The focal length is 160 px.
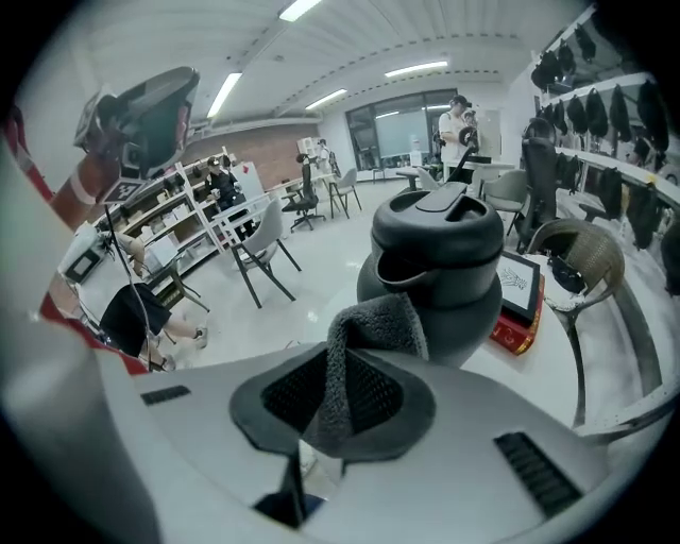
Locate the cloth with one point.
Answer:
(368, 335)

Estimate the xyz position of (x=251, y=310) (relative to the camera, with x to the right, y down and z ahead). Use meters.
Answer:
(-0.841, 0.430, 1.399)

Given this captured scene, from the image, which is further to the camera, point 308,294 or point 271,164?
point 271,164

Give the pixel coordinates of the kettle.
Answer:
(451, 270)

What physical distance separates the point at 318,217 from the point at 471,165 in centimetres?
247.6

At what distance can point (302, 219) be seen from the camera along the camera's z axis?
2.873 metres

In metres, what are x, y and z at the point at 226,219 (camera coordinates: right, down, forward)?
(-1.489, -0.621, 1.836)

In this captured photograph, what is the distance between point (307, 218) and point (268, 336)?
2.166 metres

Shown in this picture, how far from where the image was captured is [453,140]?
1454 mm

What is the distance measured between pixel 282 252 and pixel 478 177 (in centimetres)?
253.8

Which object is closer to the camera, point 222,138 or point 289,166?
point 222,138

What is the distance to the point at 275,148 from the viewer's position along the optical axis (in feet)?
12.946

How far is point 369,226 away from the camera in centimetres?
223.2

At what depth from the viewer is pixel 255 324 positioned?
1250mm

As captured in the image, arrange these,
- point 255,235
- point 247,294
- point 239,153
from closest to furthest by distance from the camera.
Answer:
point 255,235
point 247,294
point 239,153

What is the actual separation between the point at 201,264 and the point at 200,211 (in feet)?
3.542

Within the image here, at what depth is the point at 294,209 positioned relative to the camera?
8.421 ft

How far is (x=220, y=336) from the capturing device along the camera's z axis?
3.960 ft

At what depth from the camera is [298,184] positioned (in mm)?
4566
